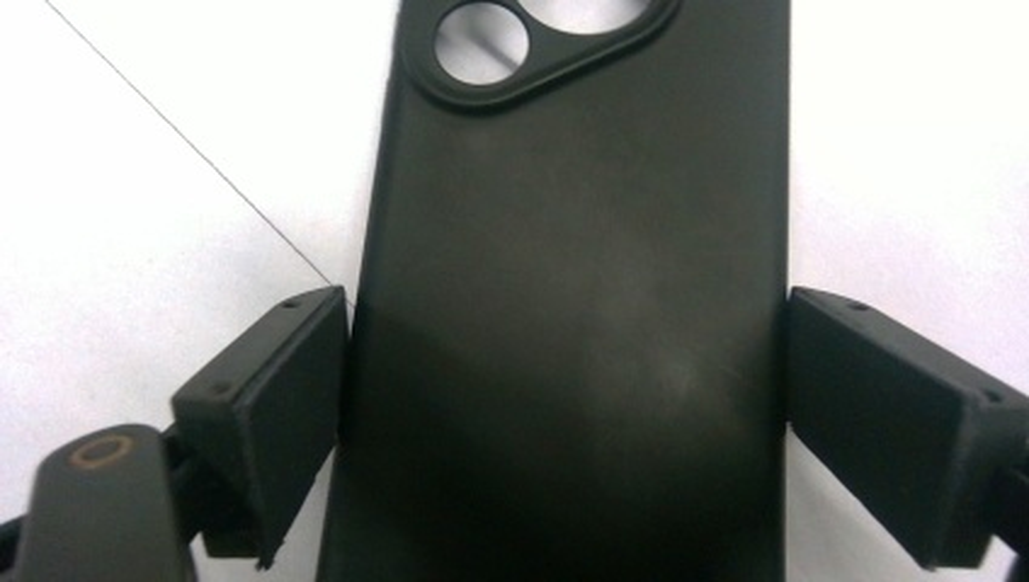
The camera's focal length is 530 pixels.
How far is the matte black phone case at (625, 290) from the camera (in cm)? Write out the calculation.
Real size ≈ 7.1 cm
Edge pixels: (363, 287), (785, 292)
Size in the image = √((785 − 363)² + (292 − 287)²) = 422 px
Distance from the camera = focal length × real size / size in the image = 530 × 7.1 / 422 = 8.9 cm
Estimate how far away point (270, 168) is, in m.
0.108
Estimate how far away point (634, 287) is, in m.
0.088
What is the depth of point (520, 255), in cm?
9.0
